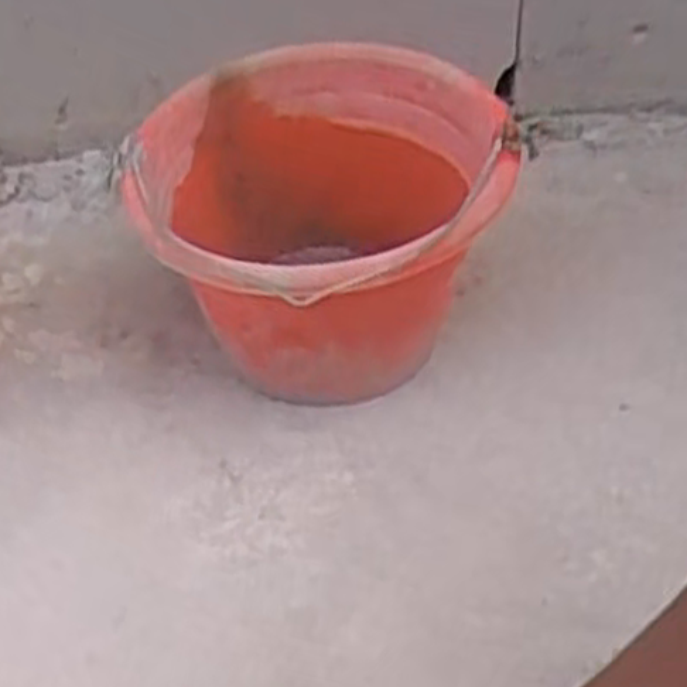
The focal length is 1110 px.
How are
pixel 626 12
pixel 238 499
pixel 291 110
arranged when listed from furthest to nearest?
pixel 626 12
pixel 291 110
pixel 238 499

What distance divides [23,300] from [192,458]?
23.2 centimetres

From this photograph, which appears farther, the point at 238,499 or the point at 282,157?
the point at 282,157

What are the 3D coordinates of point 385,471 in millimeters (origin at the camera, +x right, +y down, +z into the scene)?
(27, 84, 726)

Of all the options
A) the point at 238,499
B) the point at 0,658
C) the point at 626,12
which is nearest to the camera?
the point at 0,658

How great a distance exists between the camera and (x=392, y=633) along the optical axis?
0.64 metres

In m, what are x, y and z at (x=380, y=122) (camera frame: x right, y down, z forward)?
(0.024, -0.153, 0.805)

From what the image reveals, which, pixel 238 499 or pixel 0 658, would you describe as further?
pixel 238 499

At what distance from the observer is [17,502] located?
720mm

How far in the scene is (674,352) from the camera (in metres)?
0.78

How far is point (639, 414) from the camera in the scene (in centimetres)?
74.6

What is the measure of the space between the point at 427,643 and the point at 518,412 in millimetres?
185

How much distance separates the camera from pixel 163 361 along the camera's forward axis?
0.82 meters

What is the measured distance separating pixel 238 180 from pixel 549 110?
27.9cm

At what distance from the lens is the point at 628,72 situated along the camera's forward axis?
0.93m

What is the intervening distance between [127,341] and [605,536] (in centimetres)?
37.9

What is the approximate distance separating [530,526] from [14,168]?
0.56 m

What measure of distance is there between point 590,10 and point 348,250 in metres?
0.25

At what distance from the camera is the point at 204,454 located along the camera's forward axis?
74.9cm

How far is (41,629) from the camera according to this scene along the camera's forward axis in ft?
2.13

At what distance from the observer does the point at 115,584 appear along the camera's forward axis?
26.41 inches

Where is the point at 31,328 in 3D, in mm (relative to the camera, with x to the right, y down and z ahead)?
(-243, -11, 857)

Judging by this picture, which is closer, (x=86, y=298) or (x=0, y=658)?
(x=0, y=658)
